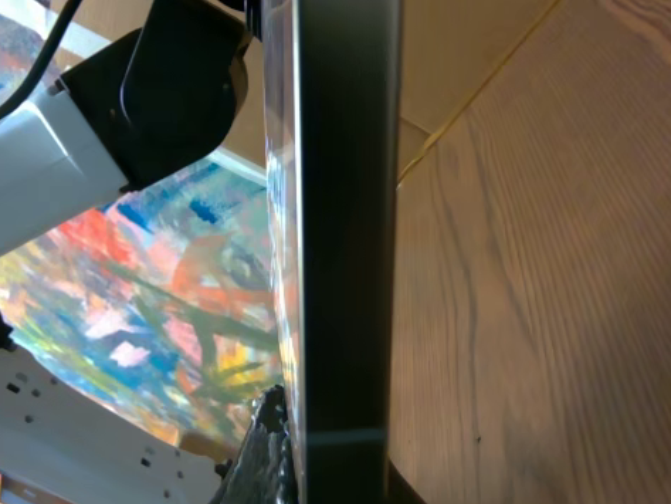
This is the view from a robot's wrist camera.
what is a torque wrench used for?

it's used to tighten bolts to a set amount of twisting force.

Please give distance of point (246,121) from the spot near (342,210). Reply in plain English.

About 75 cm apart.

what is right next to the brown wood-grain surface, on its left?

a dark upright bar with a shiny edge is next to it.

Does the spot near (342,210) lie farther from the camera than point (461,385)?

no

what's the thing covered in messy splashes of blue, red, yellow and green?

it looks like a colorful abstract painting.

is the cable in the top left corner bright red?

no, it's black.

